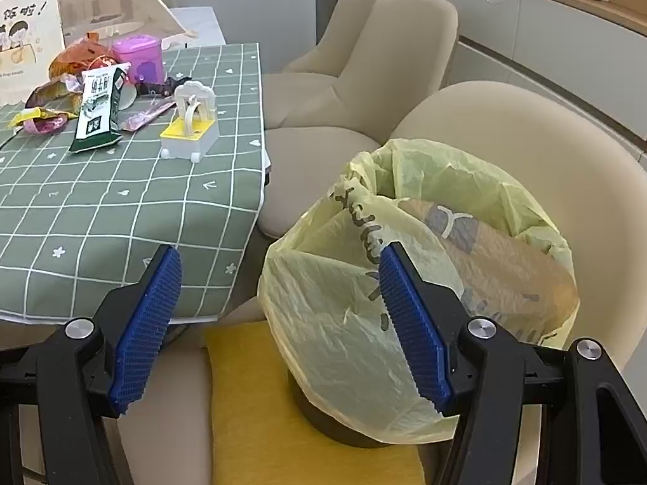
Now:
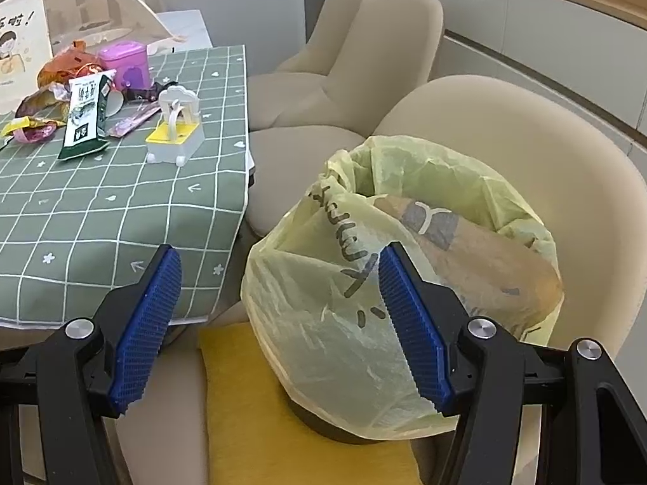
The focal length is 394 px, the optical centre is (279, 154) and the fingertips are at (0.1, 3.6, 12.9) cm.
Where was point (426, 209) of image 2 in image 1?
[448, 213]
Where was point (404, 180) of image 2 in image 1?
[424, 184]
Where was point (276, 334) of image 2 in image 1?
[295, 335]
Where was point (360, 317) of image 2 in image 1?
[384, 320]
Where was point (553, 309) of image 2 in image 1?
[569, 316]
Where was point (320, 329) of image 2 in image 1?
[342, 331]
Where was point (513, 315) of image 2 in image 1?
[532, 320]
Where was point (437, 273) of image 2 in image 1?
[460, 276]
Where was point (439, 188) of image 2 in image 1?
[458, 193]
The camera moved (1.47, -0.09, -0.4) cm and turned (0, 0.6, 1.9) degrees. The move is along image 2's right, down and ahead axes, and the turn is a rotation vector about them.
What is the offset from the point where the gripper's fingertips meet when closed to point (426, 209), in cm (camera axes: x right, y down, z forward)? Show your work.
Same point in image 1: (448, 213)
Lens distortion: too large to triangulate
Depth ≈ 28.0 cm
Right of the camera ≈ 11.1 cm
Down from the camera ≈ 4.2 cm
Offset = (right, down, depth) - fingertips = (11.1, 4.2, 28.0) - (0.1, 3.6, 12.9) = (11.0, 0.6, 15.1) cm
Would closing now pinch that exact spot? no
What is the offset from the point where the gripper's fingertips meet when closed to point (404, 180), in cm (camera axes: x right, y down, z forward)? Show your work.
Same point in image 1: (424, 184)
Lens distortion: too large to triangulate
Depth ≈ 34.1 cm
Right of the camera ≈ 11.3 cm
Down from the camera ≈ 2.4 cm
Offset = (right, down, depth) - fingertips = (11.3, 2.4, 34.1) - (0.1, 3.6, 12.9) = (11.2, -1.2, 21.2) cm
Would closing now pinch that exact spot? no
